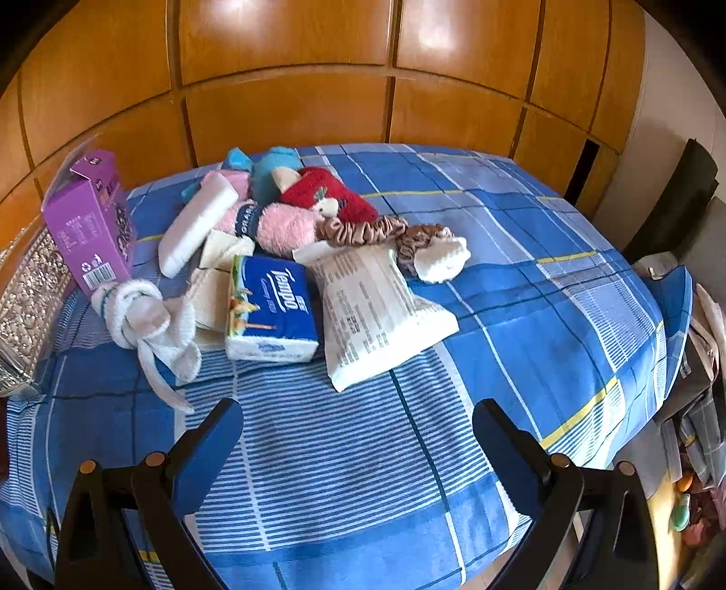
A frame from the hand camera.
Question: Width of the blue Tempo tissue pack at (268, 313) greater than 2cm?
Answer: Yes

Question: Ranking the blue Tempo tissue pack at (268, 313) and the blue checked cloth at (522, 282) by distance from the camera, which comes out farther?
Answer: The blue checked cloth

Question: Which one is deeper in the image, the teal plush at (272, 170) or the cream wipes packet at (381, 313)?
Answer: The teal plush

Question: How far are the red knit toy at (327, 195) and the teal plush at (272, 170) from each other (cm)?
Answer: 6.0cm

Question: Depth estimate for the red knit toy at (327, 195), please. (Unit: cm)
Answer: 24.7cm

